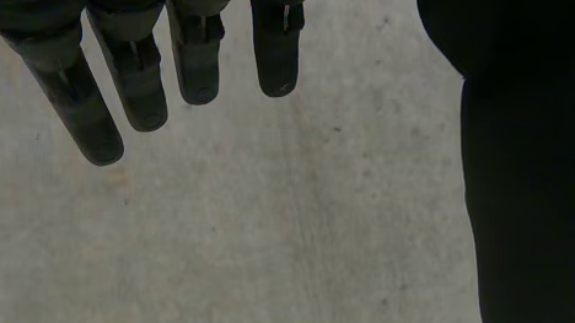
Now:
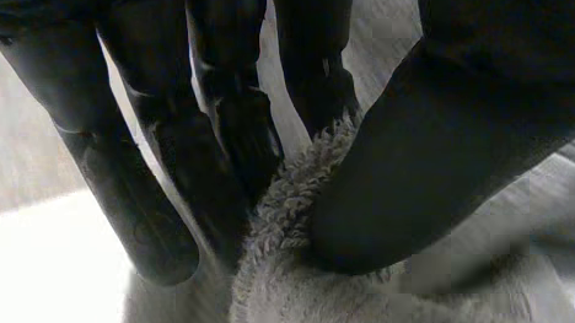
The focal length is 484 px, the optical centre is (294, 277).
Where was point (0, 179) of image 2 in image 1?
out of view
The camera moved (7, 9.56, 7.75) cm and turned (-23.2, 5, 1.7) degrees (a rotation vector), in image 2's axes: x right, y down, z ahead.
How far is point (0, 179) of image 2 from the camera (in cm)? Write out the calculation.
In image 1: out of view, so can't triangulate
Depth ≈ 62.6 cm
